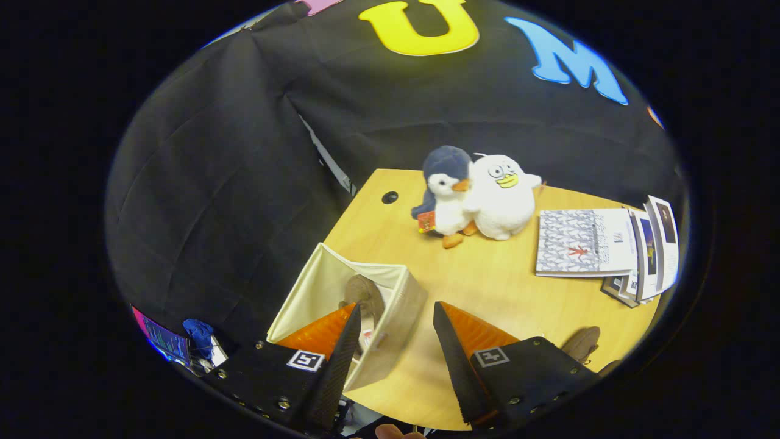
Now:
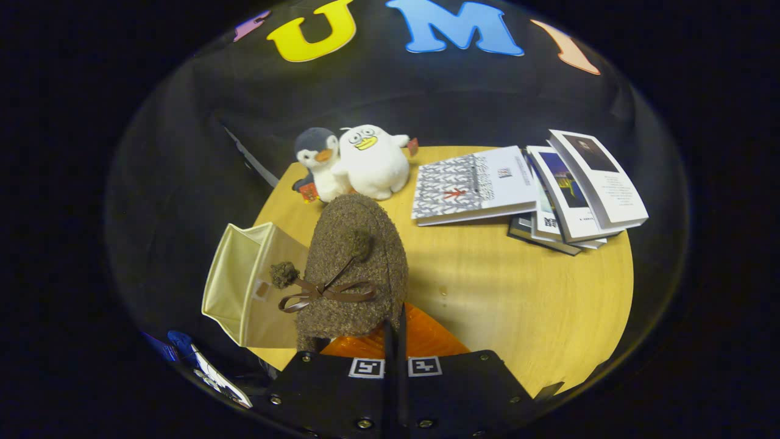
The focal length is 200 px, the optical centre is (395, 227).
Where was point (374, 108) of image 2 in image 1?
[486, 128]
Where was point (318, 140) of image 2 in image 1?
[460, 165]
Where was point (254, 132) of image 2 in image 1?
[334, 128]
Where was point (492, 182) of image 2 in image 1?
[608, 245]
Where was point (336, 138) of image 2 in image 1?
[472, 164]
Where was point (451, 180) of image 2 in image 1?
[574, 236]
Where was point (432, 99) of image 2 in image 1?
[549, 133]
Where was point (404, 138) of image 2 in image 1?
[538, 179]
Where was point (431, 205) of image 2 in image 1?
[556, 259]
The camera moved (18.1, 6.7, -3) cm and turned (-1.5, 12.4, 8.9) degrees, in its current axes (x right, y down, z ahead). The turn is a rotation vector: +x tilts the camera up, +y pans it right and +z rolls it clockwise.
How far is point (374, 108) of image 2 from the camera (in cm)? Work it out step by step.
Same point in image 1: (486, 128)
Lens distortion: too large to triangulate
Depth ≈ 53.5 cm
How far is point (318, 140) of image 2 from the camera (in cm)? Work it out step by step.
Same point in image 1: (460, 165)
Lens distortion: too large to triangulate
Depth ≈ 35.7 cm
